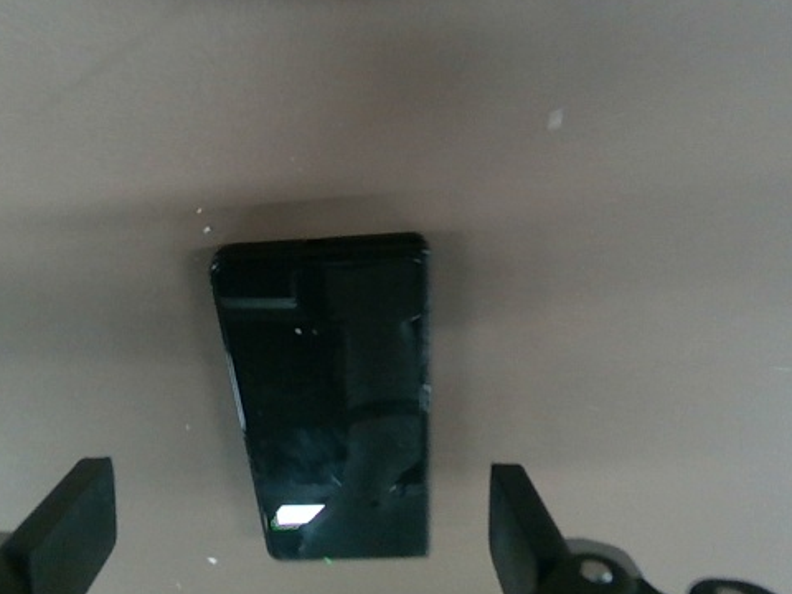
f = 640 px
* **the black phone width (real):** 7 cm
* **the black phone distance from viewpoint:** 21 cm
